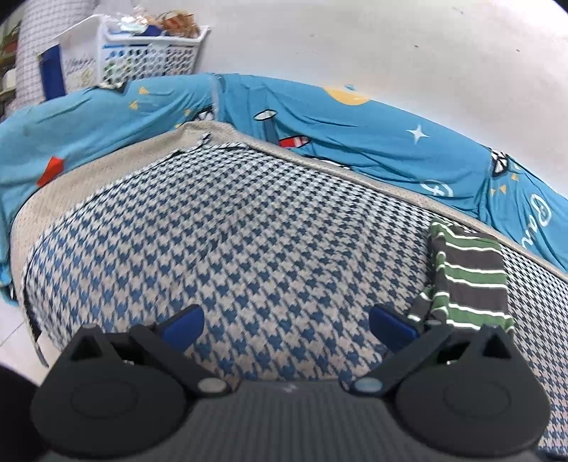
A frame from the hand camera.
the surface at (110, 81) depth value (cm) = 38.7
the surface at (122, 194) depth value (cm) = 33.9
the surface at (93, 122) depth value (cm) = 31.5
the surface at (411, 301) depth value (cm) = 29.7
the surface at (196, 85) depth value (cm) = 51.2
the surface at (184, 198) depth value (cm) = 37.0
